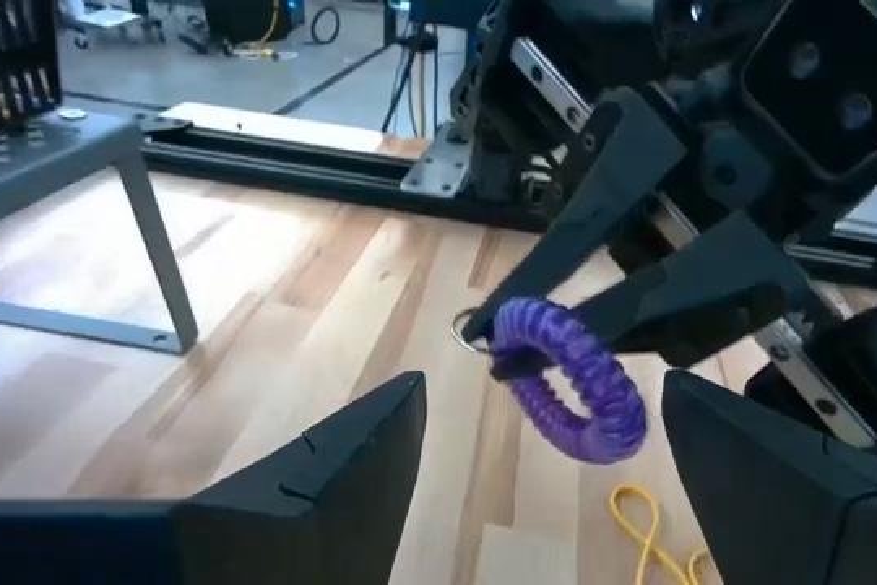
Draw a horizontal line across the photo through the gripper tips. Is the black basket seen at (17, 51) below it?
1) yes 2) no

2

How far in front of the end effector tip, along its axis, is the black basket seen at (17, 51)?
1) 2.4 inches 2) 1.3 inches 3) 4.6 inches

3

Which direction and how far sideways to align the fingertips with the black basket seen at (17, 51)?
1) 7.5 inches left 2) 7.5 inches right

1

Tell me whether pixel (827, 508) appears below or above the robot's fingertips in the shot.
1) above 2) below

2

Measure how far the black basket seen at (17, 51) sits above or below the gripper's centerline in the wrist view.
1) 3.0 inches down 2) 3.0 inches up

2

